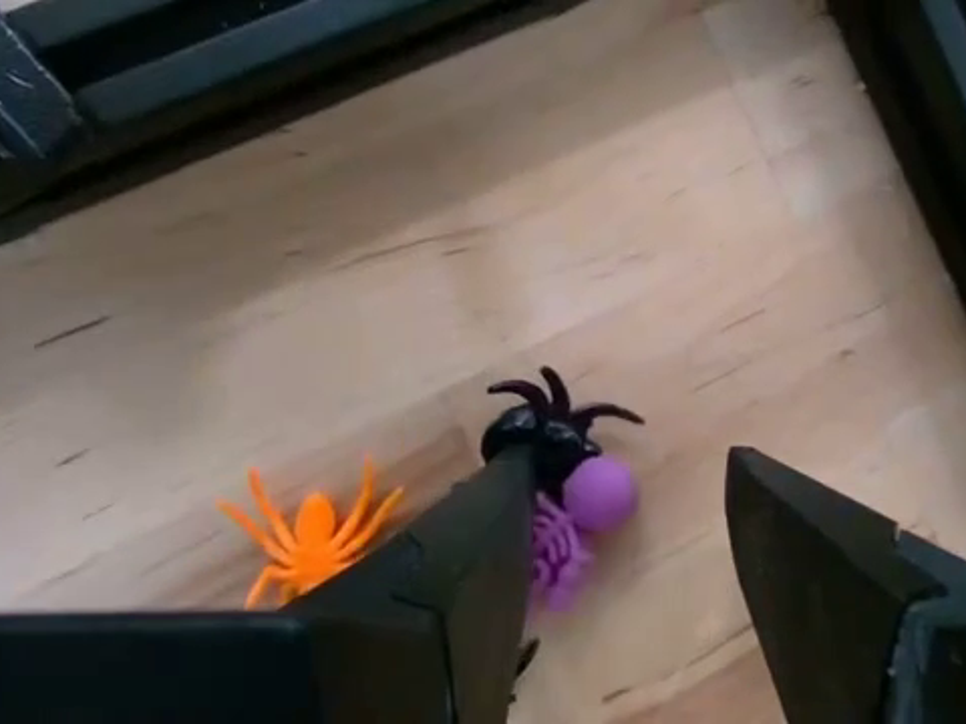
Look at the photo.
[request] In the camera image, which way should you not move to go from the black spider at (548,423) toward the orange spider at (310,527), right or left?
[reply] right
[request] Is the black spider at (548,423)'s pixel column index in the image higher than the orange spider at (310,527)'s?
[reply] yes
